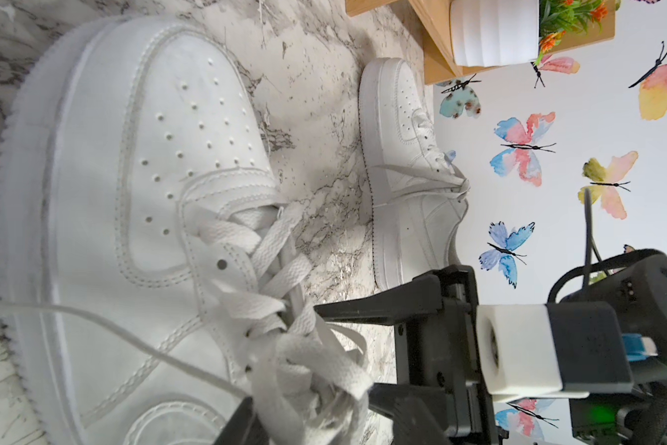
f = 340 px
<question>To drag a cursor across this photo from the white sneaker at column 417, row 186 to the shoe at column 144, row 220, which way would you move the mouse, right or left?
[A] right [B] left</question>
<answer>B</answer>
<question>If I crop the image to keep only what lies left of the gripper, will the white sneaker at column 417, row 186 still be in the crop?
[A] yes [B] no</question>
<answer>B</answer>
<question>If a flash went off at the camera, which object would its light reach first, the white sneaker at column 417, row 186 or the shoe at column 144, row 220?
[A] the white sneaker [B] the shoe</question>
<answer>B</answer>
